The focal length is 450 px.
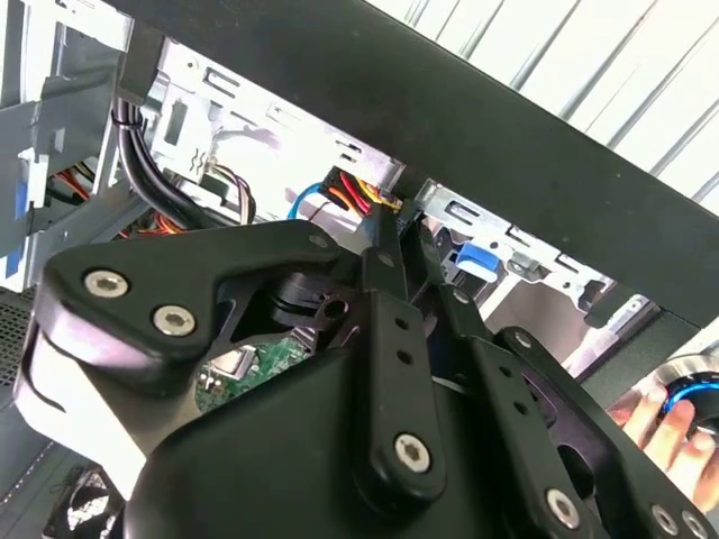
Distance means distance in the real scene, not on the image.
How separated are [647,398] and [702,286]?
290 millimetres

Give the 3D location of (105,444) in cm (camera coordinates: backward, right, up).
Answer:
(-6.8, -3.9, -2.7)

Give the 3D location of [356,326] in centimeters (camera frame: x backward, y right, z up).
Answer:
(-9.7, 0.0, -1.3)

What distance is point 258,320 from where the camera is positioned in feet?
0.351

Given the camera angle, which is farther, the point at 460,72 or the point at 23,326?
the point at 23,326

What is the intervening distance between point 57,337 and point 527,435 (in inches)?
3.12

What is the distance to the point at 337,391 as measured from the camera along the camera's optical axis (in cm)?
7.9

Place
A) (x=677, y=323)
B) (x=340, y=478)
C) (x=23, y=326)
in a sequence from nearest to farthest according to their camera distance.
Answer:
(x=340, y=478) → (x=677, y=323) → (x=23, y=326)

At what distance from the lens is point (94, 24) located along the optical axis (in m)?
0.135

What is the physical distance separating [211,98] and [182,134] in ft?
0.437

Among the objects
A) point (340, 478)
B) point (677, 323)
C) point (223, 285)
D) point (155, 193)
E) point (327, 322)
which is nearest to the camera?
point (340, 478)

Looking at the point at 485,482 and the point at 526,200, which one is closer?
the point at 485,482

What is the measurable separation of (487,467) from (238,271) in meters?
0.060

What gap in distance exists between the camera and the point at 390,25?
0.412 ft

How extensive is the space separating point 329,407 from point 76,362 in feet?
0.131

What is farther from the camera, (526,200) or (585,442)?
(526,200)

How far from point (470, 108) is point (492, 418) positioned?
0.093 m

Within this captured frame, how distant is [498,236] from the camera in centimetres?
15.9

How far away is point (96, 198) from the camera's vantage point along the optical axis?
0.742 feet

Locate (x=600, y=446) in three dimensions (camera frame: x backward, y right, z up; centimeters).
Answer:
(-9.4, 5.2, -3.9)

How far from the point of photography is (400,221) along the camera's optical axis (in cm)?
16.0

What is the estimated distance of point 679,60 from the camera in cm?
28.0

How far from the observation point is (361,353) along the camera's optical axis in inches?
3.38
